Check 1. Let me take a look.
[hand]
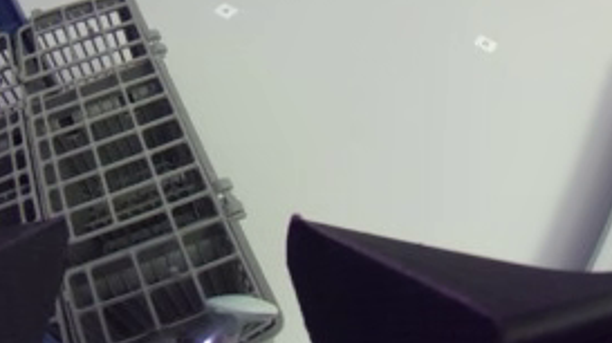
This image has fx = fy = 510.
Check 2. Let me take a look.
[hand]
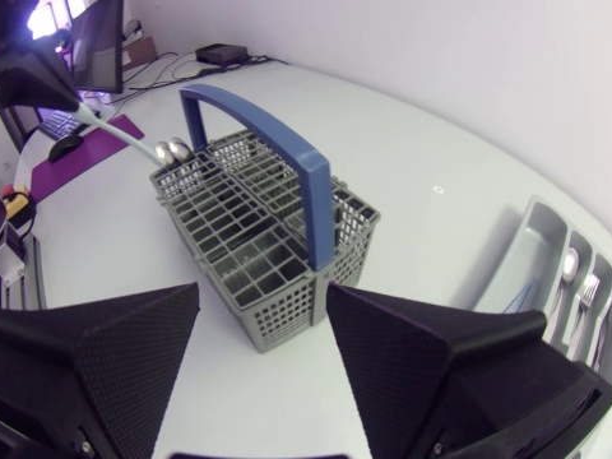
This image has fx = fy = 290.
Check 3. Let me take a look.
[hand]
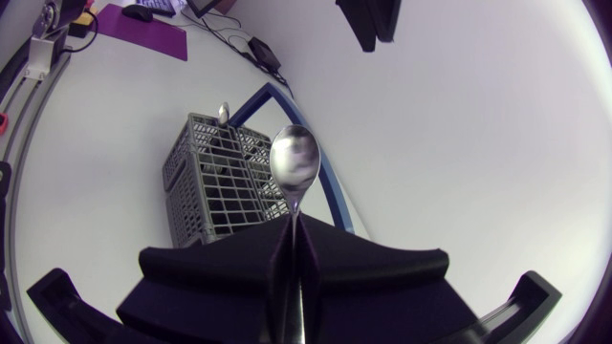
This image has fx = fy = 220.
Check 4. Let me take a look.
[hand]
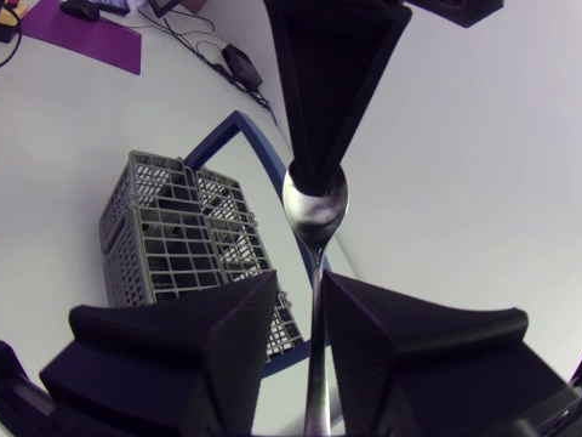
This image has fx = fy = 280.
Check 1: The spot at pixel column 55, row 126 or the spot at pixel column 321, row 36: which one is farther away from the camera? the spot at pixel column 321, row 36
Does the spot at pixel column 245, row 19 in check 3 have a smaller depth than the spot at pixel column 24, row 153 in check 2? no
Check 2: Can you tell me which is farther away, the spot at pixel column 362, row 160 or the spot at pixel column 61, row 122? the spot at pixel column 61, row 122
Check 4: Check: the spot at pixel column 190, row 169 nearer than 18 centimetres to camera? no
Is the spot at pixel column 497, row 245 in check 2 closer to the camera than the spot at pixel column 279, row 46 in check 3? yes
